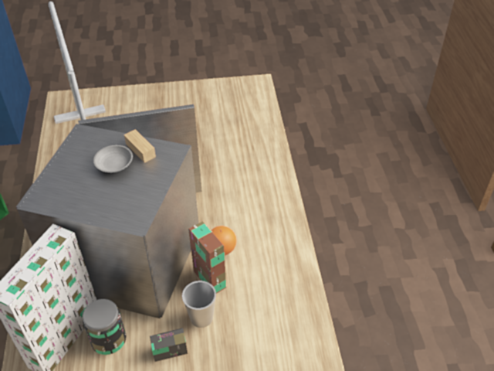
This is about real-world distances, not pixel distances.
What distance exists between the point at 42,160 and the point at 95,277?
1.907 feet

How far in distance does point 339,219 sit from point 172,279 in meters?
1.397

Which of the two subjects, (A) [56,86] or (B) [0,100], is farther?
(A) [56,86]

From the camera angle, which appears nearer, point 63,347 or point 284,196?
point 63,347

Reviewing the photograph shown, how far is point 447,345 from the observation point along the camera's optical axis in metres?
2.309

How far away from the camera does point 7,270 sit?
2.563 m

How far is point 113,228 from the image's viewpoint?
124.6 cm

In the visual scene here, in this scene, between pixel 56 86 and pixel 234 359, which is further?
pixel 56 86

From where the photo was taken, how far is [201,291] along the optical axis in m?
1.429

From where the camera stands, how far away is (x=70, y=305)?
4.409 feet

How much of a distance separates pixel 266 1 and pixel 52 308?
3170mm

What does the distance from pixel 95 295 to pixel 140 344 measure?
0.536 feet

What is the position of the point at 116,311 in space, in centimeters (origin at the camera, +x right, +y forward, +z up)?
(-28.4, 133.6, -27.5)

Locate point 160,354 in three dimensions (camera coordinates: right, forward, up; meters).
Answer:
(-0.192, 1.358, -0.374)

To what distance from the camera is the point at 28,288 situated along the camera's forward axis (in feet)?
3.868

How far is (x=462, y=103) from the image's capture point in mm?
2815

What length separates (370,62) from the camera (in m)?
3.564
